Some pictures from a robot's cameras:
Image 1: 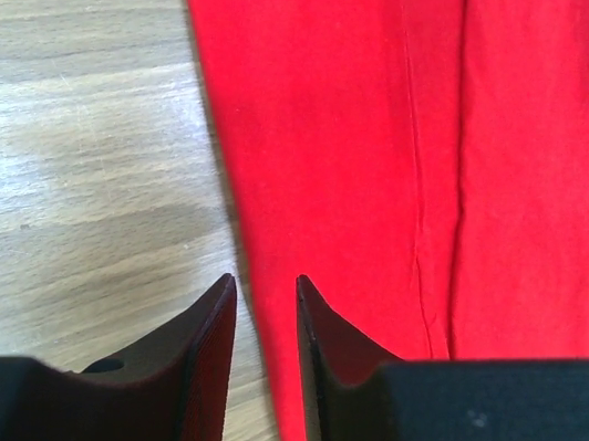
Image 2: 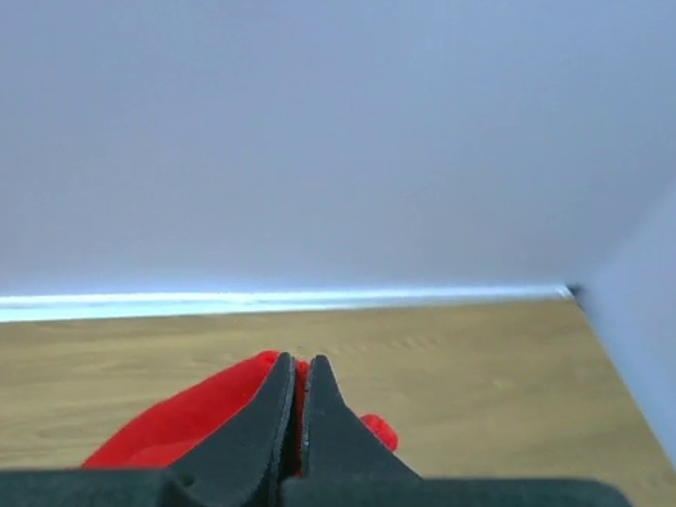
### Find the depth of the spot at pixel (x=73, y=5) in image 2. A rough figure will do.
18 inches.

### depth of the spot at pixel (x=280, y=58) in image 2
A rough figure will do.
21 inches.

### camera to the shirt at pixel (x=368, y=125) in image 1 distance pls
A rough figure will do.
8 inches.

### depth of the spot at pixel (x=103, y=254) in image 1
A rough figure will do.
7 inches.

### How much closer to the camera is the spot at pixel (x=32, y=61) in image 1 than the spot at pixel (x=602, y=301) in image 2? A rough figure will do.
31 inches.

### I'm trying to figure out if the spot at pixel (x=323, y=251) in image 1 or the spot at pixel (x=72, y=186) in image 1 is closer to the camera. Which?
The spot at pixel (x=72, y=186) in image 1.

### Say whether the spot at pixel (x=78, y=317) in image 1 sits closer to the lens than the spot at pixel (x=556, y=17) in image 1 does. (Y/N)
Y.

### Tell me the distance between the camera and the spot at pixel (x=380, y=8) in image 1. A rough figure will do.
8 inches.

